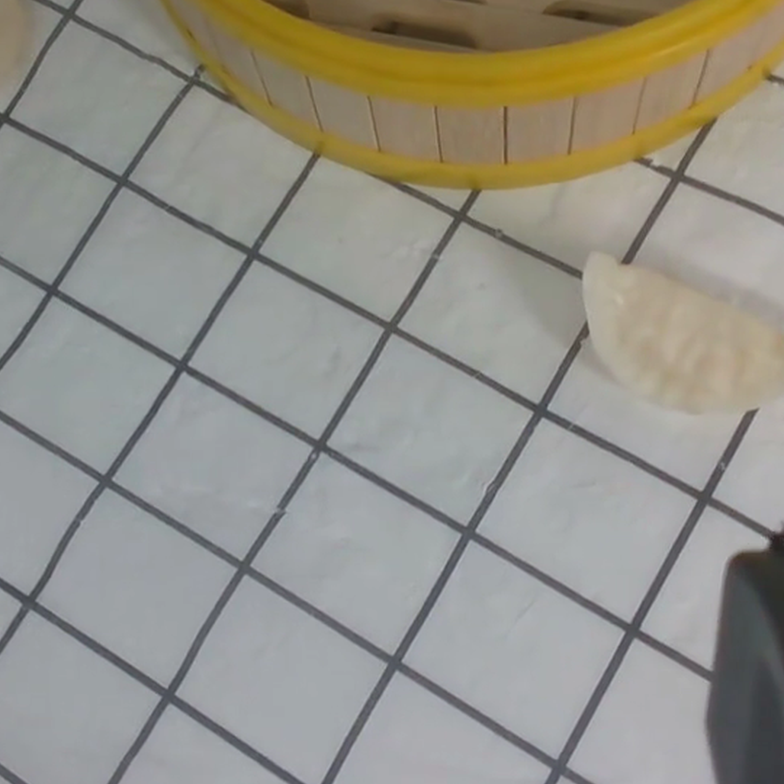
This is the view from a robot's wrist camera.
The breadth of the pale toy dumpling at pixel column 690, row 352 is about 31 millimeters.
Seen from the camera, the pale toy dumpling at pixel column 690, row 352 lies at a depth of 347 millimeters.
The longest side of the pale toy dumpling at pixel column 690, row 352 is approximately 54 millimeters.
